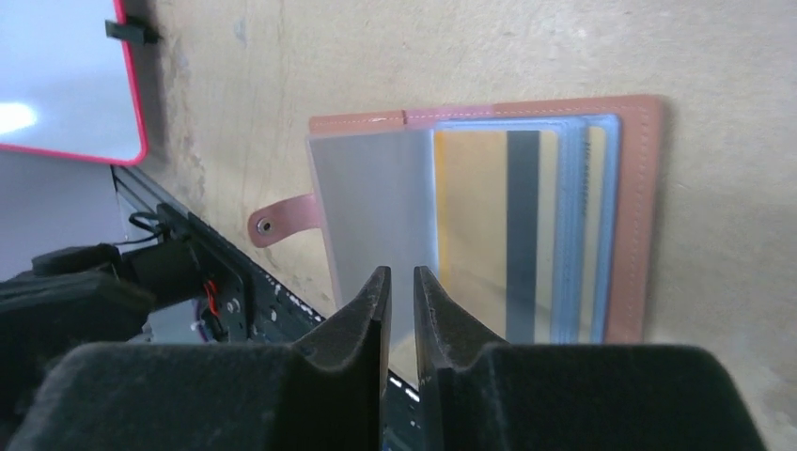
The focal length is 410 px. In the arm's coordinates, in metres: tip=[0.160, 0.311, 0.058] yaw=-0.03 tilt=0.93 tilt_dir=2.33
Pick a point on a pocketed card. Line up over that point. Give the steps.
Pocketed card: at (510, 166)
Going straight down, the gripper lands at: (474, 243)
Gap right in the image ≈ 0.017 m
Gap up in the image ≈ 0.037 m
Image right, in the arm's axes = (cos(yaw), sin(yaw)) = (cos(-0.03), sin(-0.03)) = (1.000, -0.030)
Image up, in the arm's axes = (-sin(yaw), cos(yaw)) = (0.030, 1.000)
Move = gap right · image right + gap up · image up = 0.017 · (1.000, -0.030) + 0.037 · (0.030, 1.000) = (0.018, 0.036) m
Goal = tip + move = (0.160, 0.311) + (0.018, 0.036) = (0.178, 0.347) m
Length of the move = √(0.018² + 0.036²) = 0.040 m
Lined up to begin with (within 0.02 m)? 0.040 ≥ 0.02, so no
